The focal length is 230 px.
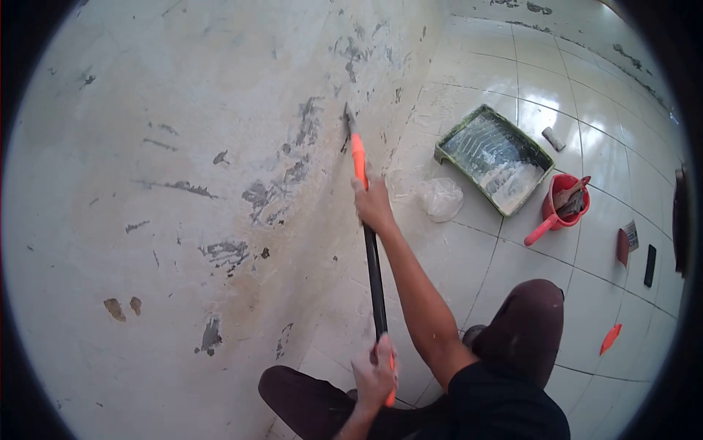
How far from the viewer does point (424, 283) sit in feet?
1.199

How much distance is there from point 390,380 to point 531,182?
0.694 m

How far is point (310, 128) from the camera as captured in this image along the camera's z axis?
0.462 metres

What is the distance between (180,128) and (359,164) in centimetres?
36.6

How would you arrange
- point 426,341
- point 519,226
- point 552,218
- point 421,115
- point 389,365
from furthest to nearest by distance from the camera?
point 421,115 > point 519,226 > point 552,218 > point 426,341 > point 389,365

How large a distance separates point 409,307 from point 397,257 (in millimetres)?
94

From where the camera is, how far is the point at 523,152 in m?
0.563

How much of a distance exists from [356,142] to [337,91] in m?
0.139

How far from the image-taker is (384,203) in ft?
1.334

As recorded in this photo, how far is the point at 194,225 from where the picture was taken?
12.50 inches

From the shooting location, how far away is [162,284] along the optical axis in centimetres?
28.1

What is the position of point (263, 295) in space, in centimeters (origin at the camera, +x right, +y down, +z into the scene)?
(-20.2, 18.2, 50.0)

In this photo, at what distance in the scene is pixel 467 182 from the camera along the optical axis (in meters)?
0.651

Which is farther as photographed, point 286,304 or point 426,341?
point 286,304

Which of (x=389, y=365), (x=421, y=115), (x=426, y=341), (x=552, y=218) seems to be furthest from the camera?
(x=421, y=115)

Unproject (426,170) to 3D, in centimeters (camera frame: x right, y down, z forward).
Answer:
(27.6, -17.6, 74.2)

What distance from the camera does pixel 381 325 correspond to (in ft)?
1.151

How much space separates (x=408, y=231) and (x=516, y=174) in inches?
16.80

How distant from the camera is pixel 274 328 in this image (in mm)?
570

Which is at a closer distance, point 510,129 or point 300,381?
point 300,381

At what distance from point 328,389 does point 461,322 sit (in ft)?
1.352

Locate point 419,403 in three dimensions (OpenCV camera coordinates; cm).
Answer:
(23.6, 59.7, 52.9)
